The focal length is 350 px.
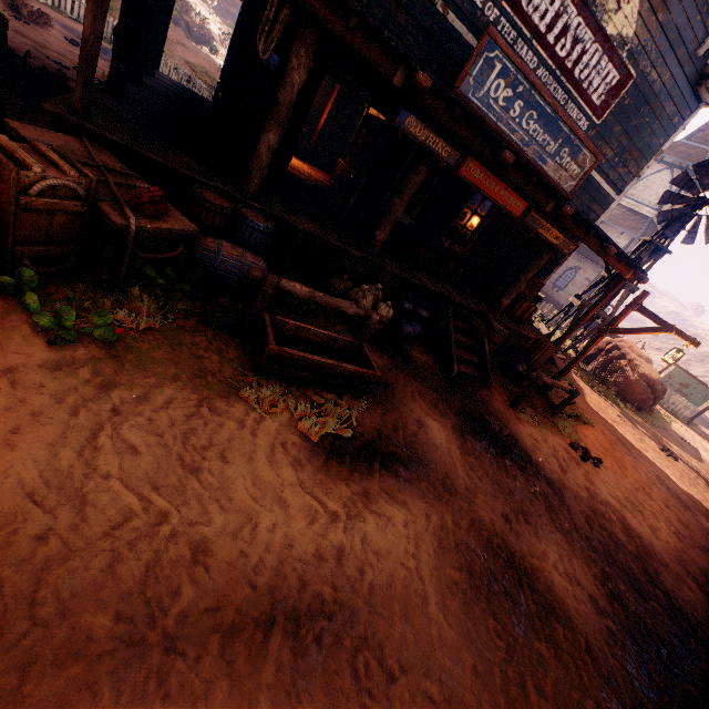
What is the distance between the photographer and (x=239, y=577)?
2.39 meters

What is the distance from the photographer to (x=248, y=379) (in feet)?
12.7

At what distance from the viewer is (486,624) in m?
3.13

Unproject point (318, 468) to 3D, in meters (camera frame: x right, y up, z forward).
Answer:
(-0.36, -1.13, 3.52)

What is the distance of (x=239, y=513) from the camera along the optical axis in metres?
2.75

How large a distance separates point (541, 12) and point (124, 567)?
1028 cm

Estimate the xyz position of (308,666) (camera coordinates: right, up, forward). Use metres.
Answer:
(-0.29, -1.95, 2.22)

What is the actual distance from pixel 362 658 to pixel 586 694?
2.31m

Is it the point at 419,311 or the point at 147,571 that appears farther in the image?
the point at 419,311

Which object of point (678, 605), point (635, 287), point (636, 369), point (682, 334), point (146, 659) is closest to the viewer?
point (146, 659)

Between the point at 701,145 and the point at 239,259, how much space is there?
37209 mm

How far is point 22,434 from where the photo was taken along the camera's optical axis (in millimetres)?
2379

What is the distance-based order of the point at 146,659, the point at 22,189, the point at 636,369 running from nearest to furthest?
the point at 146,659, the point at 22,189, the point at 636,369

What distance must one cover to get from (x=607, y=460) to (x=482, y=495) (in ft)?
18.6

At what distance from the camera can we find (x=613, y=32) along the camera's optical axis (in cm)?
733

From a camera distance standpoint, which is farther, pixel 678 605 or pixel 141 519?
pixel 678 605

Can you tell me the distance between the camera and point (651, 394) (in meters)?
14.9

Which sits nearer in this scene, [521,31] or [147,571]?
[147,571]

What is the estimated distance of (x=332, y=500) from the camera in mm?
3295

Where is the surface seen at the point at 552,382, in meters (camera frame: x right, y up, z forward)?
(4.18, -0.60, 7.50)

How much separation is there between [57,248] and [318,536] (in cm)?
364

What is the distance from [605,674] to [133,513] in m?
4.47

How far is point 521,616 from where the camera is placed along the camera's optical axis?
3.40 m
